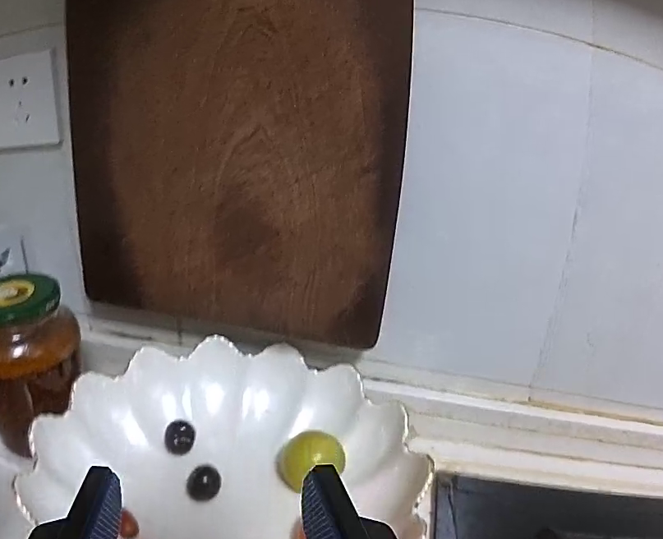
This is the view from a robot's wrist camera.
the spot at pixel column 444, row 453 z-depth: 17.1 inches
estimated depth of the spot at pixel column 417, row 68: 13.9 inches
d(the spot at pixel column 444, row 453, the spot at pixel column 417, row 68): 12.7 inches
